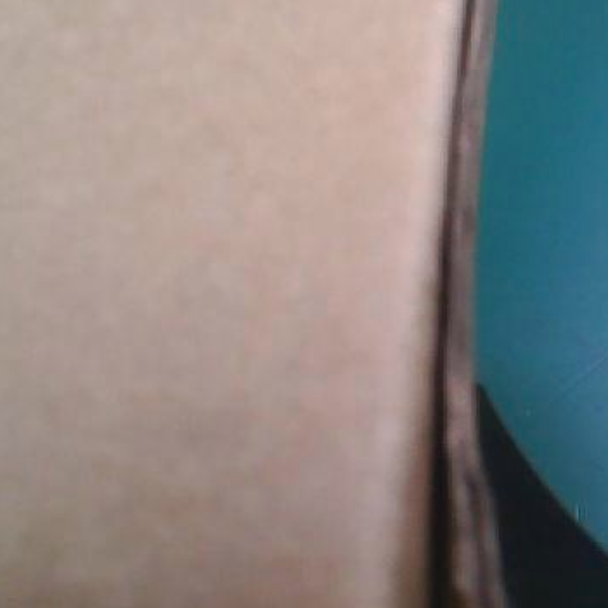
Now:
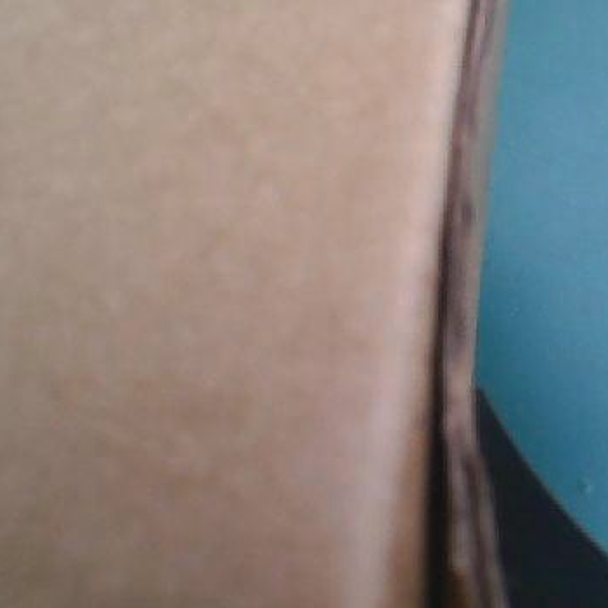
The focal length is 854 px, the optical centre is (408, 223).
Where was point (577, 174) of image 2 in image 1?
out of view
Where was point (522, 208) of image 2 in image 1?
out of view
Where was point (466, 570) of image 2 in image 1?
on the gripper
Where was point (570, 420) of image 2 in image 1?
out of view
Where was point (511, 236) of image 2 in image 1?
out of view
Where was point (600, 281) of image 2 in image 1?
out of view
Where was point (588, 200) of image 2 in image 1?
out of view
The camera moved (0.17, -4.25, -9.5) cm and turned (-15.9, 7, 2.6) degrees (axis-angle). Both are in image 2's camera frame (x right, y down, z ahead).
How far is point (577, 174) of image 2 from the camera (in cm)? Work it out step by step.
In image 1: out of view, so can't triangulate
Estimated depth: about 32.7 cm
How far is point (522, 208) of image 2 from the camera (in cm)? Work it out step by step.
In image 1: out of view, so can't triangulate
Estimated depth: about 32.8 cm
